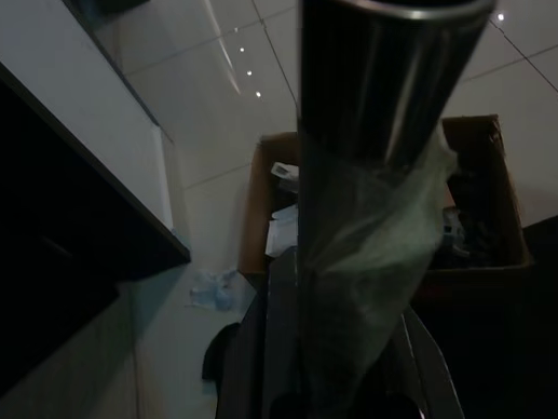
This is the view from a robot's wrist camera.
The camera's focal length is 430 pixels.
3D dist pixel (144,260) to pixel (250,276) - 31.8 centimetres
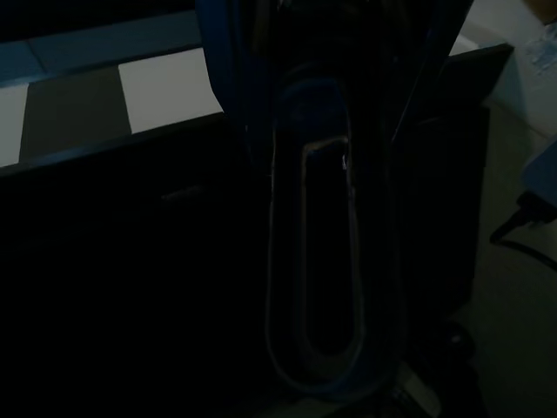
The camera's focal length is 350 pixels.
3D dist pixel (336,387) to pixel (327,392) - 0.2 centimetres
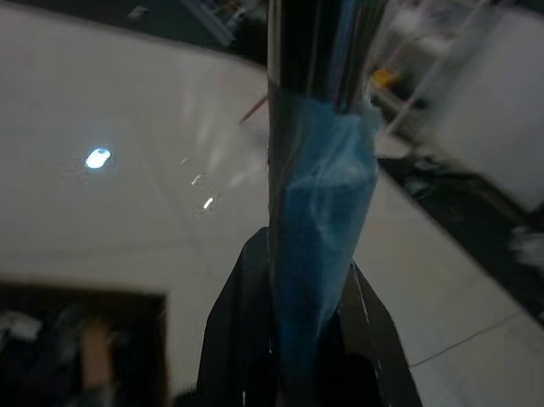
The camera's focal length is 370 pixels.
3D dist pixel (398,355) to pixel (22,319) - 69.6 centimetres
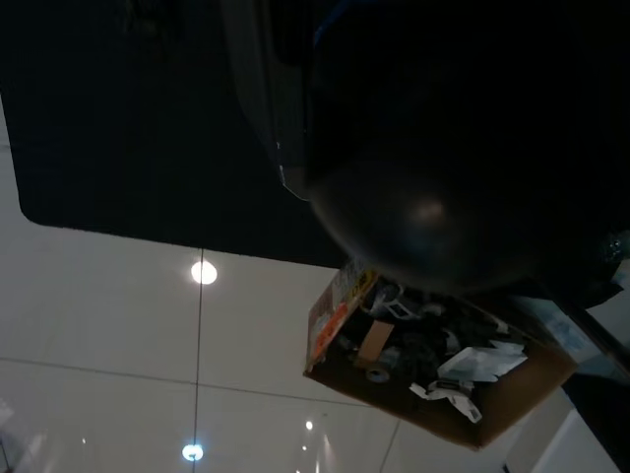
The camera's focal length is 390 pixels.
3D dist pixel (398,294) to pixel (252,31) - 70.0 centimetres
